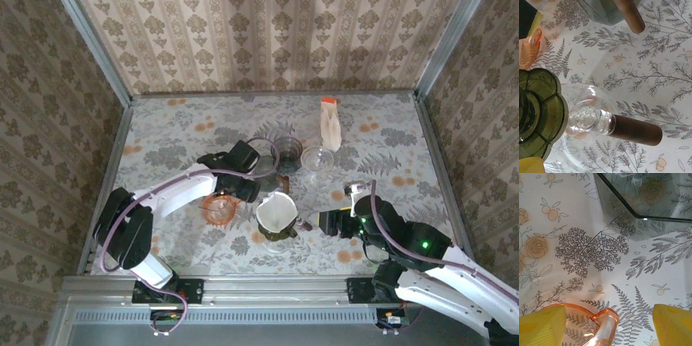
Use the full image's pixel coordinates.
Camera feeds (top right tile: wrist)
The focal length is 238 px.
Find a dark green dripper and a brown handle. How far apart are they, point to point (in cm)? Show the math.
Dark green dripper: pixel (519, 113), depth: about 16.6 cm
Brown handle: pixel (635, 130), depth: about 21.8 cm
Gap across the image: about 8.7 cm
Depth gap = 21.8 - 16.6 = 5.2 cm
Total distance = sqrt(gap across the image^2 + depth gap^2) = sqrt(8.7^2 + 5.2^2) = 10.1 cm
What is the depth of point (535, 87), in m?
0.220
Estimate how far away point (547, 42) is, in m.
0.398
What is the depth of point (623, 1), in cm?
26.3
